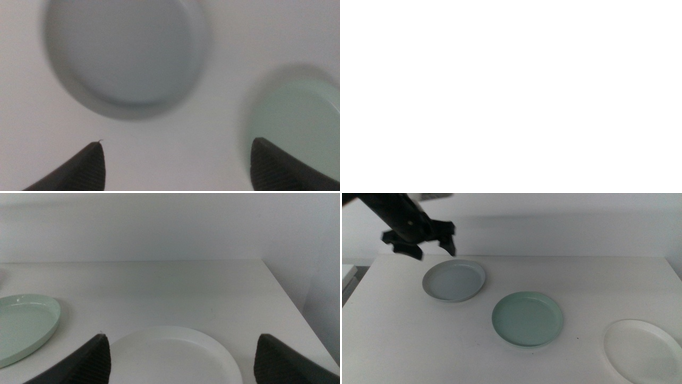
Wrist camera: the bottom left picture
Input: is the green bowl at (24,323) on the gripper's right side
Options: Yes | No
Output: No
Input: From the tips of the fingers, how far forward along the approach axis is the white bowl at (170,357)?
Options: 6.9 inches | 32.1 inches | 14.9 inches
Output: 6.9 inches
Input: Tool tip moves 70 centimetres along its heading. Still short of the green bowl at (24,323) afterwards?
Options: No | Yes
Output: No
